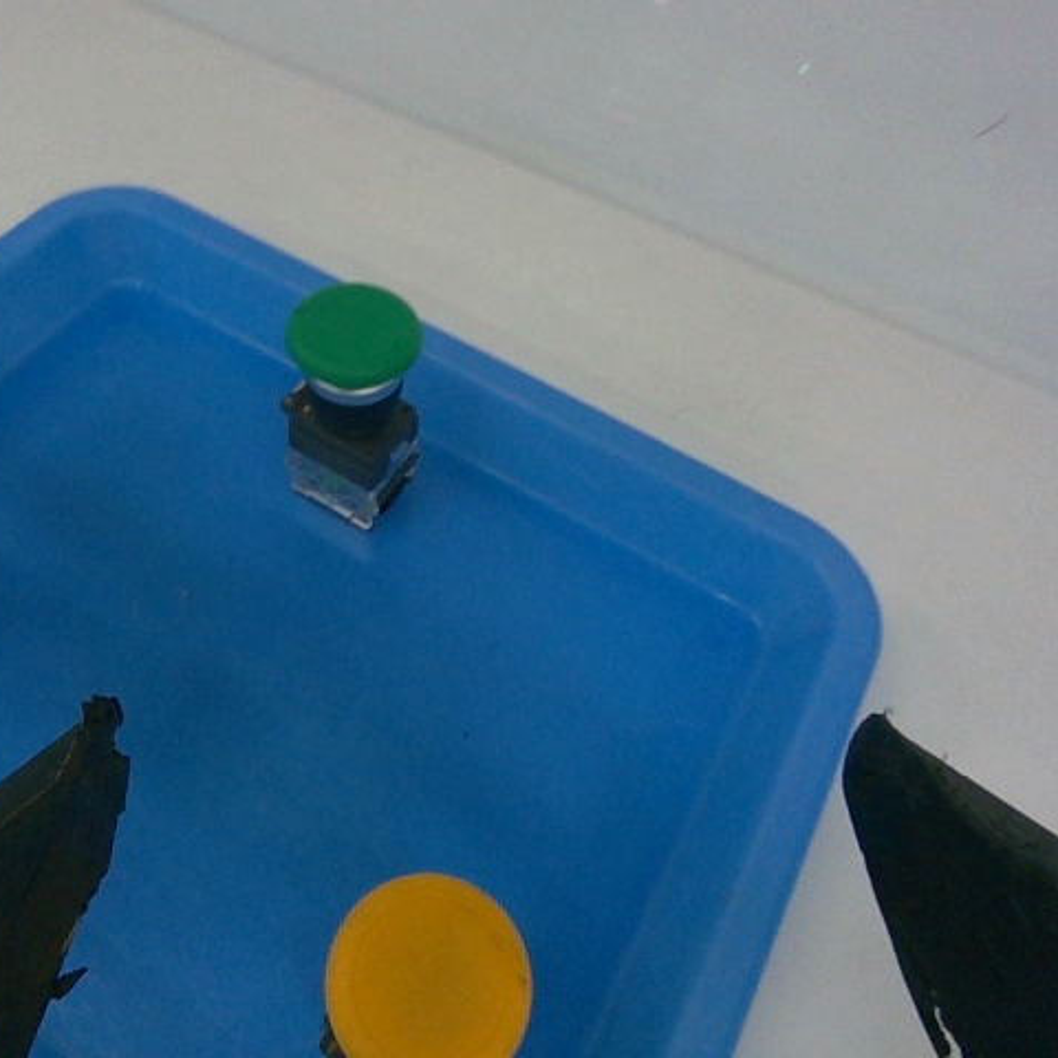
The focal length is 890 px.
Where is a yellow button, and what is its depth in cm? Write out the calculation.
Pixel: (426, 968)
Opposite edges: (327, 965), (530, 965)
Apparent span = 530 - 327 = 203 px
Physical span ≈ 3.6 cm
Depth = focal length × physical span / apparent span = 890 × 3.6 / 203 = 15.8 cm
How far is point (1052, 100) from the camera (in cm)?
32.6
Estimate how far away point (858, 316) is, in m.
0.376
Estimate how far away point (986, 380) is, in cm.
36.1
